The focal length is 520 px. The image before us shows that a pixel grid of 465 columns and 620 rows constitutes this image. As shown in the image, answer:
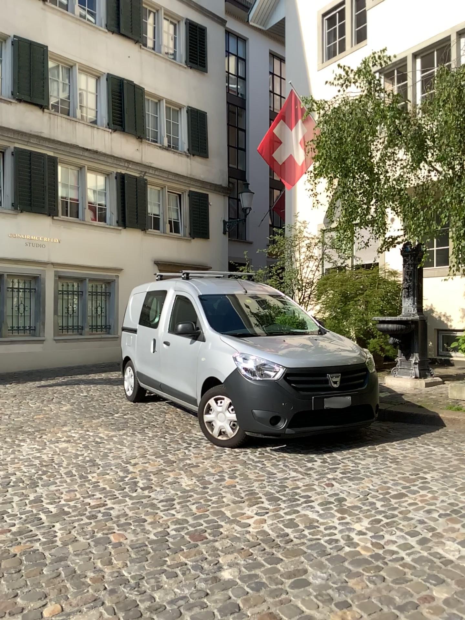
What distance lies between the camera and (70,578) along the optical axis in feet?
8.57

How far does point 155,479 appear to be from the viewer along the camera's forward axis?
158 inches

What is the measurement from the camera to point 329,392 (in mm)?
4977

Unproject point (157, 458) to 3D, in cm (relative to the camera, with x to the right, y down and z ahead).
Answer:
(-67, 132, 455)

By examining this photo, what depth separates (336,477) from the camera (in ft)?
13.0

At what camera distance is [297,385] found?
16.0 ft

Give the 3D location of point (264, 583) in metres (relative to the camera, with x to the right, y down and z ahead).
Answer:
(0.15, 1.34, 2.51)

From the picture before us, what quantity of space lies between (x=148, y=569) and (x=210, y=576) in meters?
0.35

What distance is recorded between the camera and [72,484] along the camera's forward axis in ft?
12.7

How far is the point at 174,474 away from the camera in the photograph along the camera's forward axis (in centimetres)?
411

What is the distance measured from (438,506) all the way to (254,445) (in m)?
1.93

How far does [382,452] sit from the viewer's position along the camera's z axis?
4.52 m

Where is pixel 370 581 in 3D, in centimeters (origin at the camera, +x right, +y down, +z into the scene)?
(66, 132, 250)

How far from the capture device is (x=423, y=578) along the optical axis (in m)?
2.50

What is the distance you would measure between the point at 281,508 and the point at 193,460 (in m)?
1.27
